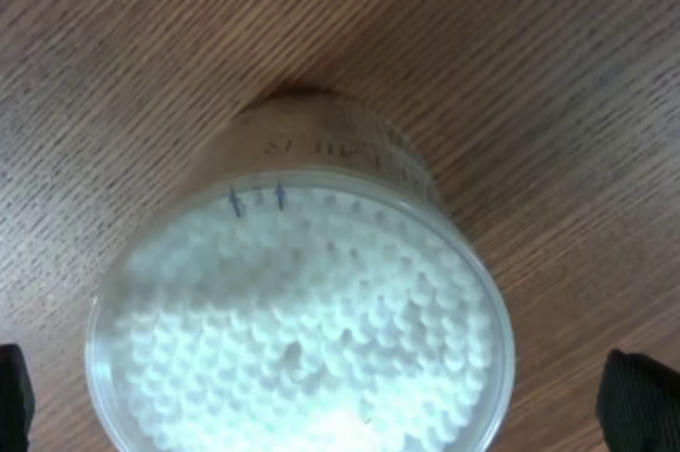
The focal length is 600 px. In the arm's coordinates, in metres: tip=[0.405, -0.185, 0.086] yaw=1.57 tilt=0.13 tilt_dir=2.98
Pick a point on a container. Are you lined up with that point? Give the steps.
Container: pixel (301, 337)
Going straight down, the gripper lands at: (327, 315)
Gap right in the picture ≈ -0.005 m
Gap up in the picture ≈ -0.005 m
Picture right, in the arm's axes = (cos(yaw), sin(yaw)) = (cos(1.57), sin(1.57)) = (0.001, 1.000)
Picture up, in the arm's axes = (-sin(yaw), cos(yaw)) = (-1.000, 0.001)
Move = gap right × picture right + gap up × picture up = -0.005 × (0.001, 1.000) + (-0.005) × (-1.000, 0.001) = (0.005, -0.005) m
New position = tip + move = (0.405, -0.185) + (0.005, -0.005) = (0.410, -0.190) m
Distance to move = √(0.005² + (-0.005)²) = 0.007 m
Lined up (within 0.02 m)? 0.007 < 0.02, so yes
